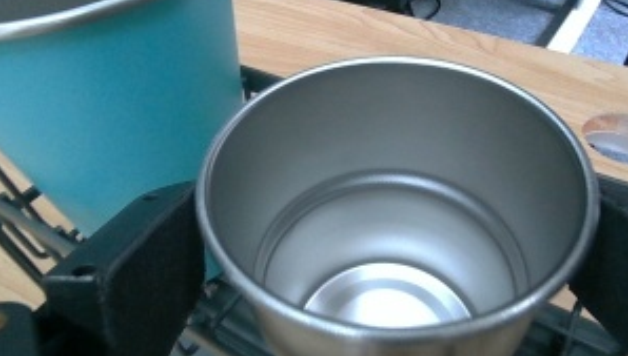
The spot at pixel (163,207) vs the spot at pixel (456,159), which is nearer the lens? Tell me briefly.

Looks like the spot at pixel (163,207).

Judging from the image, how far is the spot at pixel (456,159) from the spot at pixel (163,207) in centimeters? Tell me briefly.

Close to 8.3 cm.

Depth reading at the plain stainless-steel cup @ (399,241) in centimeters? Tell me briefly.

Close to 13.7 cm.

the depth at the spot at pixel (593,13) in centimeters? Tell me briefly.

Estimated at 152.6 cm.

